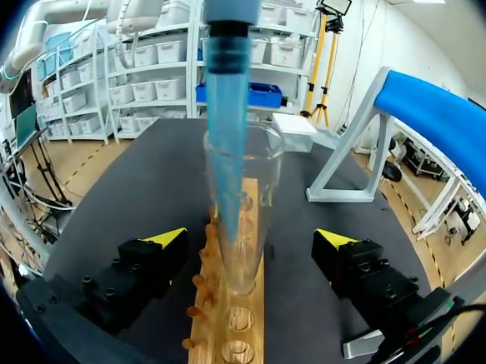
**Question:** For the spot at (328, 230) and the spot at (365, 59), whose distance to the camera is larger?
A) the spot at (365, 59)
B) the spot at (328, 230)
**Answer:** A)

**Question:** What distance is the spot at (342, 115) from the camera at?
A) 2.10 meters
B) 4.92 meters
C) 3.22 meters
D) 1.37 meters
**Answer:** A)

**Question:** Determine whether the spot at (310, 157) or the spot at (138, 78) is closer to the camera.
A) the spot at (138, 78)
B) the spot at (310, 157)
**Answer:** B)

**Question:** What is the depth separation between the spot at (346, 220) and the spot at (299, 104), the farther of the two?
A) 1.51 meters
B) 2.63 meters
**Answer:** A)

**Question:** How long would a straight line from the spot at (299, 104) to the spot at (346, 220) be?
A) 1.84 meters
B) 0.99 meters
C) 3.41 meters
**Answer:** A)

